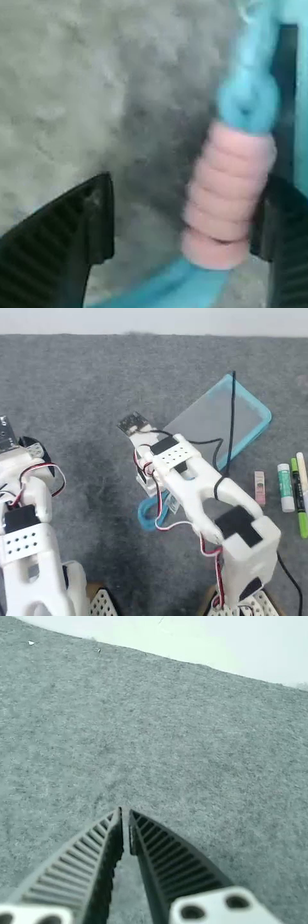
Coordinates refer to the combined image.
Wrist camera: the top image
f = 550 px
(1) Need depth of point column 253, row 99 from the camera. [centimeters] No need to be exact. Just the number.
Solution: 12
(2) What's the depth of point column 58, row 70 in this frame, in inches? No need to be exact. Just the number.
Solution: 5
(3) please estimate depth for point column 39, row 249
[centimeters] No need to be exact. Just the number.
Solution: 10
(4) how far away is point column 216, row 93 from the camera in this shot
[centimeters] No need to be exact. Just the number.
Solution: 12
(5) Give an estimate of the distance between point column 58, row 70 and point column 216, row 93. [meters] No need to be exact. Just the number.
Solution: 0.03
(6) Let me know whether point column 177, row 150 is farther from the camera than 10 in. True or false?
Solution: false
